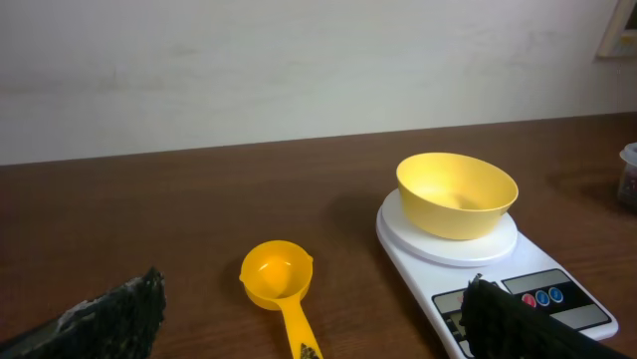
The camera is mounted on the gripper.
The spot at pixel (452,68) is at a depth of 644 millimeters.
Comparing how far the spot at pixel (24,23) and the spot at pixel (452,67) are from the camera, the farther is the spot at pixel (452,67).
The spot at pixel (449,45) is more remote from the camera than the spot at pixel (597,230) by 222 millimeters.
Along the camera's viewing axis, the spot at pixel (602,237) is 387 millimeters out.
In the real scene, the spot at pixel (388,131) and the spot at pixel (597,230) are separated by 383 millimeters, point to point.
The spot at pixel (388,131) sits 678 millimeters from the camera.
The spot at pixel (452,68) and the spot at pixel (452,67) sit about 2 millimeters from each other.
